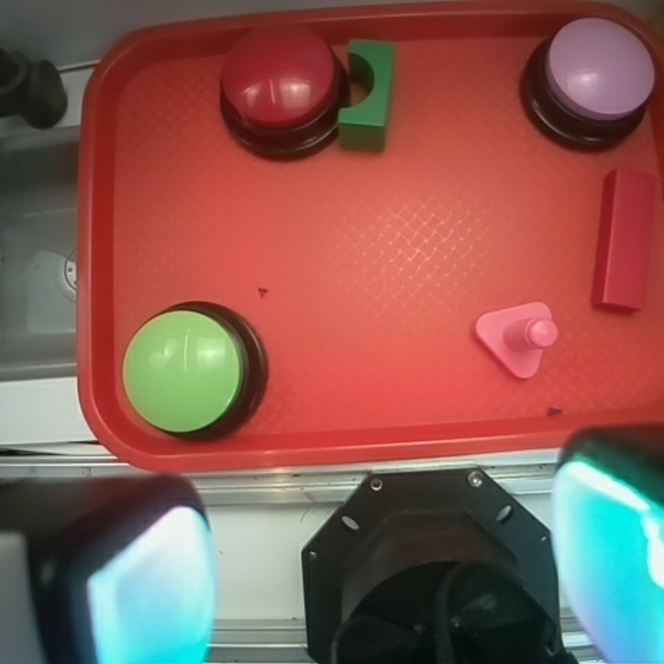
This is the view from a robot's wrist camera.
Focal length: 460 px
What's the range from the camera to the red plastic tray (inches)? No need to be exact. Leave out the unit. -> 12
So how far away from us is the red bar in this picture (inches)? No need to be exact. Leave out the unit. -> 11
